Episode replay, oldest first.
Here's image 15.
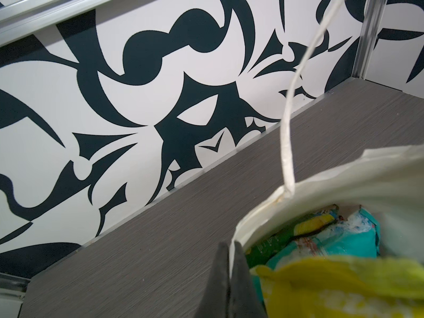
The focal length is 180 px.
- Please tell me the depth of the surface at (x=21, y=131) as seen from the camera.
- 34.5 centimetres
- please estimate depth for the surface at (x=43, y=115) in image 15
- 34.4 centimetres
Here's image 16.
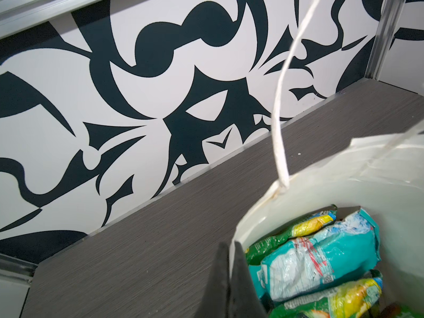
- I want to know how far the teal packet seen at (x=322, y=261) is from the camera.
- 17.3 centimetres
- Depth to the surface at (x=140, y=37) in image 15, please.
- 33.2 centimetres
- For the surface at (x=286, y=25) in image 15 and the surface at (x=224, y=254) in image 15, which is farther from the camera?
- The surface at (x=286, y=25) in image 15
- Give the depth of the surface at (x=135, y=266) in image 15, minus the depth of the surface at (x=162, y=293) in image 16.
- 6.0 centimetres
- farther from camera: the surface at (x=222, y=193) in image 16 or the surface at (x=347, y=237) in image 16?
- The surface at (x=222, y=193) in image 16
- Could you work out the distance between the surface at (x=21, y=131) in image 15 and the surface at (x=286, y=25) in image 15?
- 59.5 centimetres
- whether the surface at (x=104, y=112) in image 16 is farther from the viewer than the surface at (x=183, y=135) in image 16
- Nope
